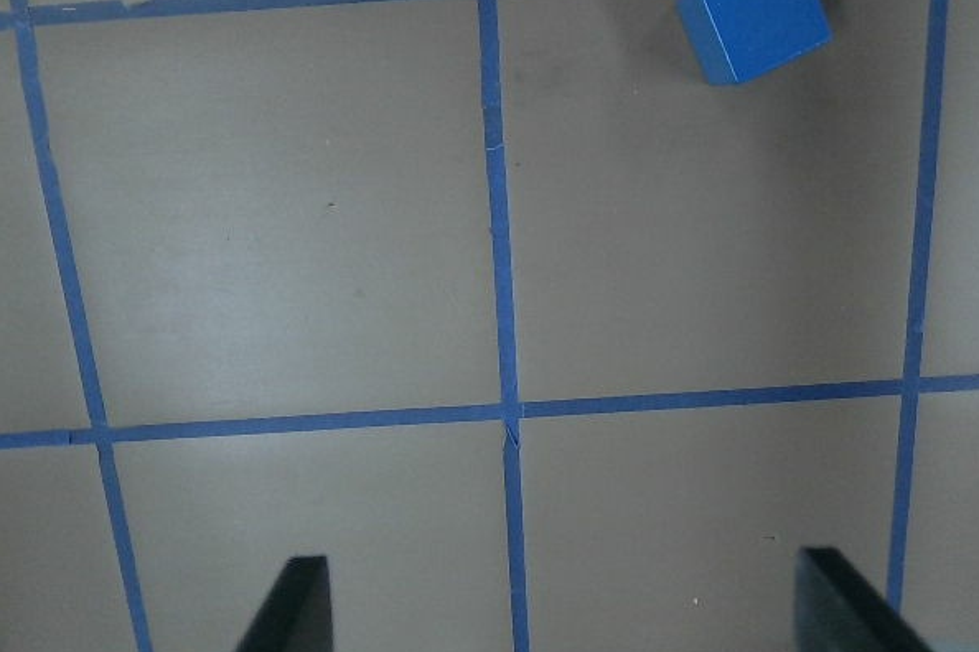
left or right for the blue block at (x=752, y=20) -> My answer: right.
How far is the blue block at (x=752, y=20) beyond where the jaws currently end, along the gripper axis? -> 21.3 centimeters in the pointing direction.
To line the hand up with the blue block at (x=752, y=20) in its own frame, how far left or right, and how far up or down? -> You'd move 10.3 centimeters to the right and 16.1 centimeters up.
